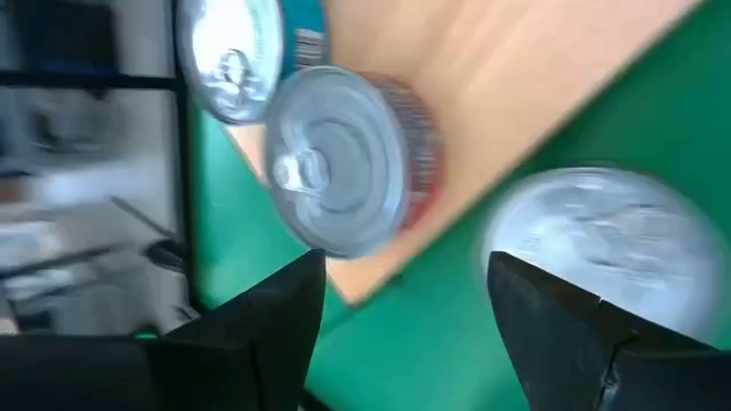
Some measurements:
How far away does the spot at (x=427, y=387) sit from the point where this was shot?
26.0 centimeters from the camera.
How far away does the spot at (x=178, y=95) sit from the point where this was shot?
Approximately 35.9 centimeters.
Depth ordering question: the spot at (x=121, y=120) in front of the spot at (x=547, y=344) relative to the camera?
No
